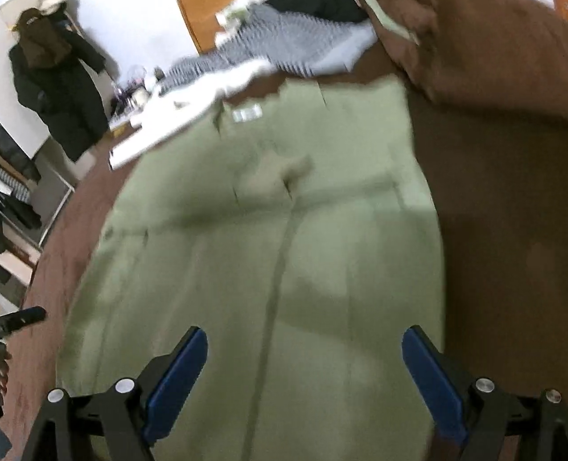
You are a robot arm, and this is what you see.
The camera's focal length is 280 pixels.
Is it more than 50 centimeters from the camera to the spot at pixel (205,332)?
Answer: No.
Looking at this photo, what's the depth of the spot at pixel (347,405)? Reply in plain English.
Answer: Along the camera's viewing axis, the spot at pixel (347,405) is 18 centimeters out.
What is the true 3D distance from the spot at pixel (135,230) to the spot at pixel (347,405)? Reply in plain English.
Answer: Straight-line distance, the spot at pixel (135,230) to the spot at pixel (347,405): 41 centimeters.
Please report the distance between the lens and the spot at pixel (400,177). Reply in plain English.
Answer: The spot at pixel (400,177) appears at a camera distance of 27 centimeters.
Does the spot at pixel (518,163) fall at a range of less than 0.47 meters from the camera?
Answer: Yes.
